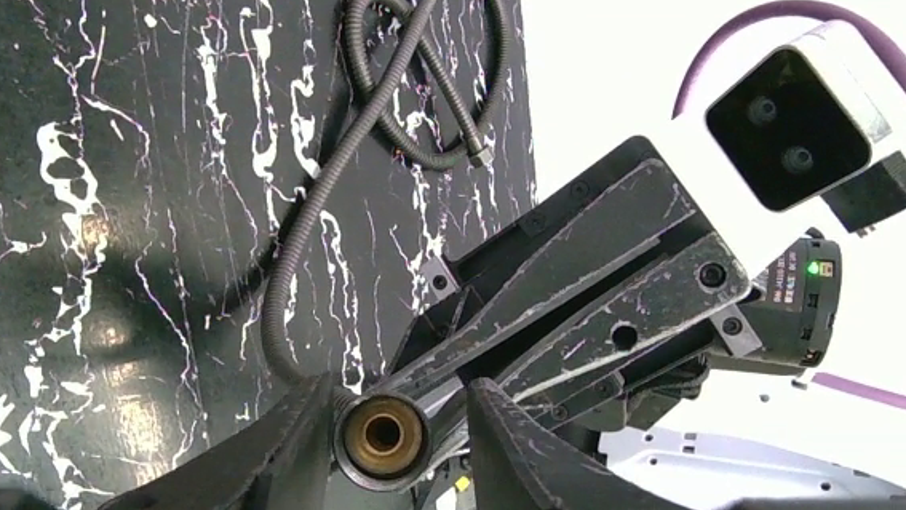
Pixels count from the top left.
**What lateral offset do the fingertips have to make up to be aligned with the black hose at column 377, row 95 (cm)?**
For the black hose at column 377, row 95: 2.2 centimeters to the left.

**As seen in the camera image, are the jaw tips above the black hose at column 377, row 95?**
No.

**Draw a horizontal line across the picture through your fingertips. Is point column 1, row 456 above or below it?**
In the picture, point column 1, row 456 is below the fingertips.

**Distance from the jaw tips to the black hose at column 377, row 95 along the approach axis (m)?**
0.341 meters along the approach axis.

